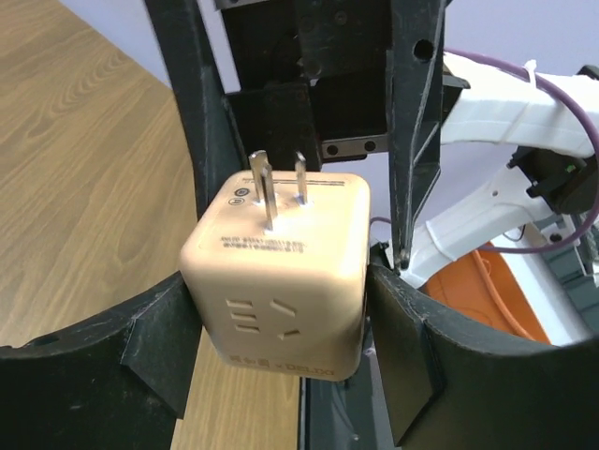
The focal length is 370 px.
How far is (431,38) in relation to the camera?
0.126m

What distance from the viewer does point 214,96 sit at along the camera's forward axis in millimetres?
161

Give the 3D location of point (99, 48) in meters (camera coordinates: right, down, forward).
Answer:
(-0.310, -0.278, 0.554)

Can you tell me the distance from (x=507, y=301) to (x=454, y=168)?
0.472m

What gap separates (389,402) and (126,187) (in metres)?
0.421

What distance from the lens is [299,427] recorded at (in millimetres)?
426

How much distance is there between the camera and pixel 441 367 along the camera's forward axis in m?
0.071

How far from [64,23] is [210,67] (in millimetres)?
537

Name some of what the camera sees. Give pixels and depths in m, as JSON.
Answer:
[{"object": "cube", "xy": [282, 272], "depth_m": 0.101}]

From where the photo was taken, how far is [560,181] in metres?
0.380

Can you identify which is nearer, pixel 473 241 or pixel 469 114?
pixel 469 114

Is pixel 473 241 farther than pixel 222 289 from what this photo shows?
Yes

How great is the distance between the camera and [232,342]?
4.97 inches

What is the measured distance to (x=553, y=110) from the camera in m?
0.311

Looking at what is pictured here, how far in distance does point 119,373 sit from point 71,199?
371 millimetres

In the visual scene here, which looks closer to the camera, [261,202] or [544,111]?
[261,202]

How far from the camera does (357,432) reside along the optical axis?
48.5 centimetres

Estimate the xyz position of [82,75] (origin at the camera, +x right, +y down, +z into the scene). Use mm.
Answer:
(-300, -212, 496)
